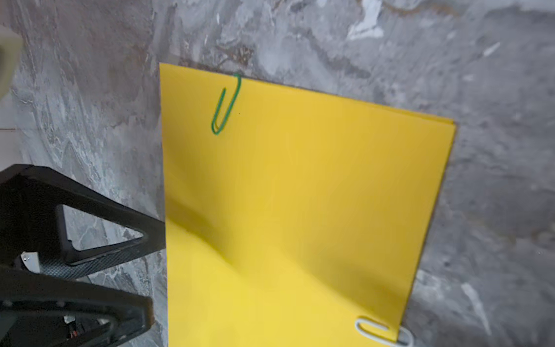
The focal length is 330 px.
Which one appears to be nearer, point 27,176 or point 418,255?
point 418,255

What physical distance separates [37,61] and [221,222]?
1.140ft

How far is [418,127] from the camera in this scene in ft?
0.301

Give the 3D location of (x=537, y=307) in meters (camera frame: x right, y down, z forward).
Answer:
(0.064, 0.031, 0.073)

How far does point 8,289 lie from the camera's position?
0.119 meters

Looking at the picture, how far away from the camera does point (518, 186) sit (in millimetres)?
75

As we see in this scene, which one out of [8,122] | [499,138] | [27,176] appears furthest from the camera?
[8,122]

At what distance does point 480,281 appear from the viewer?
82 mm

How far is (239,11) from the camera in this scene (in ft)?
0.471

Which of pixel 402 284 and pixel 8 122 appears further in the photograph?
pixel 8 122

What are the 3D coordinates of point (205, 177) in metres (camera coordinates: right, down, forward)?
(-0.036, 0.003, 0.174)

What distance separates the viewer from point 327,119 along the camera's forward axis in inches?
4.53

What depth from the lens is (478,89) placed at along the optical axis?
0.262 ft

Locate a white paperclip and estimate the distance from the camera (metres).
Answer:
(383, 332), 0.106 metres

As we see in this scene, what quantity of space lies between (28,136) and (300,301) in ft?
1.618

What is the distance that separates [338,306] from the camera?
119mm

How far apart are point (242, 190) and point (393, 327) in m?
0.084

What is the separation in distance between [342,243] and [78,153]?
299 millimetres
